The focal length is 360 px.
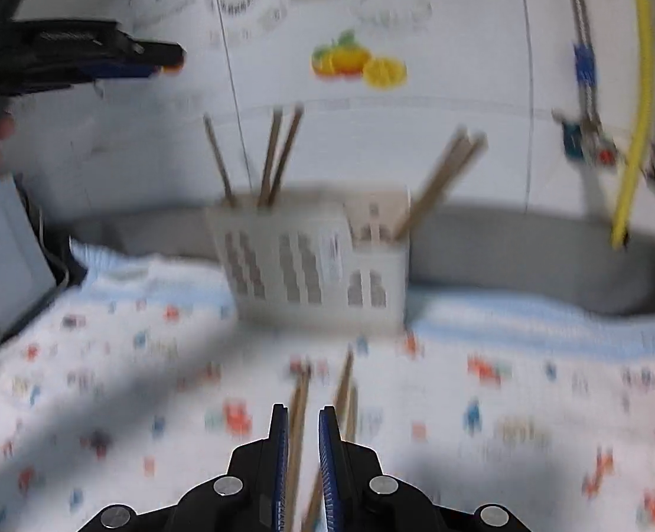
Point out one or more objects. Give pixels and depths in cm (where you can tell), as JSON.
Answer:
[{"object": "white slotted utensil holder", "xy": [312, 273], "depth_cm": 33.9}, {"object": "patterned cloth", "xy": [111, 397], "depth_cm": 31.7}, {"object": "yellow hose", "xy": [645, 101]}]

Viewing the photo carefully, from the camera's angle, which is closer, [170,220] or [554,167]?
[554,167]

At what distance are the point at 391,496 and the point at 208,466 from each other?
0.776 feet

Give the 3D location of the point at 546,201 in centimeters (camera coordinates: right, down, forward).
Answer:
(24.7, -8.2, 35.6)

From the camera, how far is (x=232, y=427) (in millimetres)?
281

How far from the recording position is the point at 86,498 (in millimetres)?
211

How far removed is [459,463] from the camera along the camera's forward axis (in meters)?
0.233

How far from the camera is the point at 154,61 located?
18.6cm

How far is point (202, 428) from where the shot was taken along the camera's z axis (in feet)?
0.924

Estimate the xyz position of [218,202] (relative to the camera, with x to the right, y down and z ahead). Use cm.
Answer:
(-11.2, -6.8, 36.5)

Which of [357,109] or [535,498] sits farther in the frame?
[357,109]

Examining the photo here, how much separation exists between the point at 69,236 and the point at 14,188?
0.155 m

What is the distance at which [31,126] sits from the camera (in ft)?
1.573

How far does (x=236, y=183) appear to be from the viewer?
45.6 cm

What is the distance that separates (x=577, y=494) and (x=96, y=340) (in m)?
0.555

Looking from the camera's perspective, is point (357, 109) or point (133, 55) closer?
point (133, 55)

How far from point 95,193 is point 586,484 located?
2.445ft

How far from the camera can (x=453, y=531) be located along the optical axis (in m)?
0.060
